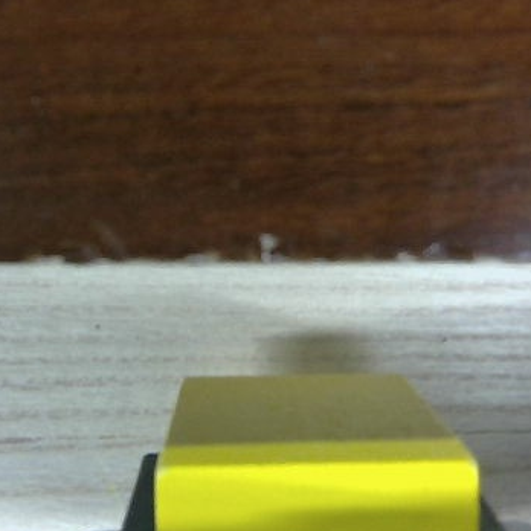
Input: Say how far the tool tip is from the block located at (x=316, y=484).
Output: That's about 5.8 cm.
